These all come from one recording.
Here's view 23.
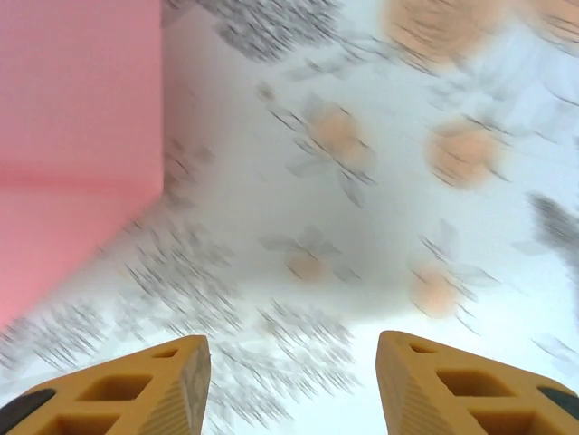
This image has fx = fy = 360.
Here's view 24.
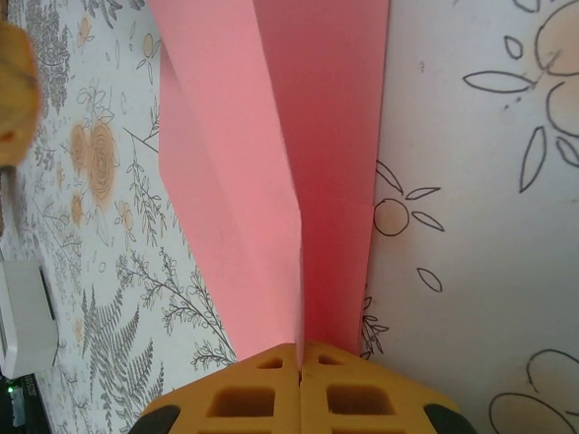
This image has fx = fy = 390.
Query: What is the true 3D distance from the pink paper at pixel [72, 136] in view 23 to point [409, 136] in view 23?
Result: 10.4 cm
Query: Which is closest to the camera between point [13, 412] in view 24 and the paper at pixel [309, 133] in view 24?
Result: The paper at pixel [309, 133] in view 24
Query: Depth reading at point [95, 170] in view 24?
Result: 21.7 cm
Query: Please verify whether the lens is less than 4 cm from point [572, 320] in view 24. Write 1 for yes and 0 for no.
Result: 0
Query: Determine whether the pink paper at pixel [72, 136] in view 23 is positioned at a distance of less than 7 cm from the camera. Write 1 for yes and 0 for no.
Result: 0
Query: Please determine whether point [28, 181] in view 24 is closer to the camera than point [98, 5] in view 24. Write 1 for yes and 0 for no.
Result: 0
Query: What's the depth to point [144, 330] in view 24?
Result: 17.6 cm
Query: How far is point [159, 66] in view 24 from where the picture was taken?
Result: 15.4 cm
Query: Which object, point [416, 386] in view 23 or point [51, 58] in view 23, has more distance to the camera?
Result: Point [51, 58] in view 23
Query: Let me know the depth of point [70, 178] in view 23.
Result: 11.4 cm
